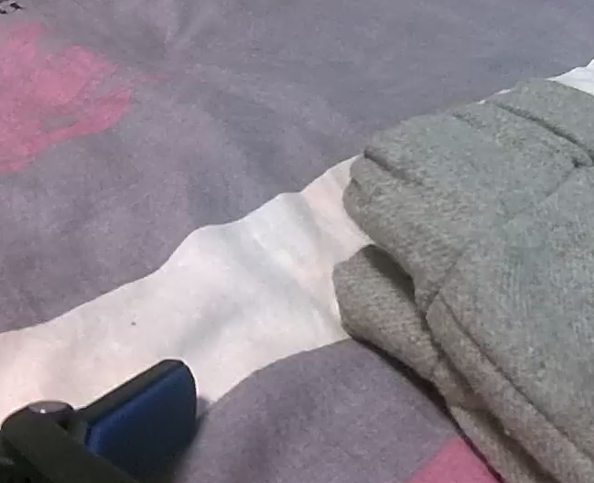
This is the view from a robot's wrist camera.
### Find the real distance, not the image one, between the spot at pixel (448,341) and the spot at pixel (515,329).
Somewhere around 18 mm.

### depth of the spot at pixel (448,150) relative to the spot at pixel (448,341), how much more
It's 36 mm farther away.

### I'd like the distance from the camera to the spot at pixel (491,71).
Roughly 359 mm.

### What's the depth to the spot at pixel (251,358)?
178 mm or so.

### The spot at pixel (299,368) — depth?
The depth is 178 mm.

